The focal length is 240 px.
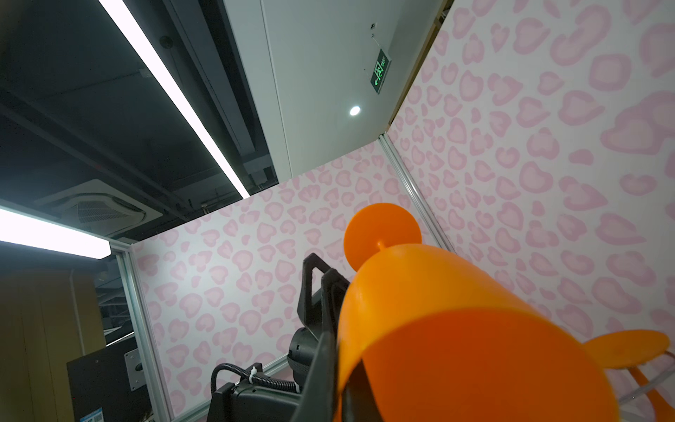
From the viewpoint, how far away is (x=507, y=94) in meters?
0.53

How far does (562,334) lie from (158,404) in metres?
0.95

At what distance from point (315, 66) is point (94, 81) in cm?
181.2

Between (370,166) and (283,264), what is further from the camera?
(370,166)

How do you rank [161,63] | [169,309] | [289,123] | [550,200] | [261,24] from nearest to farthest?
[550,200], [169,309], [161,63], [261,24], [289,123]

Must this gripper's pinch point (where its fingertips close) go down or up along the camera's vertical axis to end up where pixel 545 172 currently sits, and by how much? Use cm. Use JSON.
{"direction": "up", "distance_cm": 13.3}

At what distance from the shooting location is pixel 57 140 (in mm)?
1607

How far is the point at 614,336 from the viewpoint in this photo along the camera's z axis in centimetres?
26.0

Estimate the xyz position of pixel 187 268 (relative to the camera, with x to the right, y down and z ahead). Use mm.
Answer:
(-510, 181, 812)

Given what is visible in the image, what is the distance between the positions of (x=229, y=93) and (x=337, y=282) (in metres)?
2.62

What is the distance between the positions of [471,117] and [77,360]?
1.32 meters

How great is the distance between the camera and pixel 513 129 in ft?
1.80

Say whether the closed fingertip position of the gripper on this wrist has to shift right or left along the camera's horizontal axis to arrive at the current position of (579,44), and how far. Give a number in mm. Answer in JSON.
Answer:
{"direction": "right", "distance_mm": 418}

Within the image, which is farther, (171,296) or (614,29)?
(171,296)

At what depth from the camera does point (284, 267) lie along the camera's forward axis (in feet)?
2.80

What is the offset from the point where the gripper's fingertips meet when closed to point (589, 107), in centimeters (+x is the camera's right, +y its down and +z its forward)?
(45.1, -22.6, 32.5)

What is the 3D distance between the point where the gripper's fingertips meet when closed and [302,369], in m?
0.29

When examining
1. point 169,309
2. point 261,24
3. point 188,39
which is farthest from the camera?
point 188,39

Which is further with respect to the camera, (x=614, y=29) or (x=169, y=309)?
(x=169, y=309)

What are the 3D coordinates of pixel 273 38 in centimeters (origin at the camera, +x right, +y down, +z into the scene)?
(-41.9, -110.4, 159.9)

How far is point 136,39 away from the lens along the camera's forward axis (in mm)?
1236

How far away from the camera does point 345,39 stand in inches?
72.70

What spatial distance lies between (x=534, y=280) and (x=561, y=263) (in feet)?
0.32

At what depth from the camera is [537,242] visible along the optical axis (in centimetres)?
58.9

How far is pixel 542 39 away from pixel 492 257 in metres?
0.53

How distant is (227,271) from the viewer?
0.83 m

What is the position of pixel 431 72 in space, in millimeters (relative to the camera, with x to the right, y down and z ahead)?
(284, -388, 700)
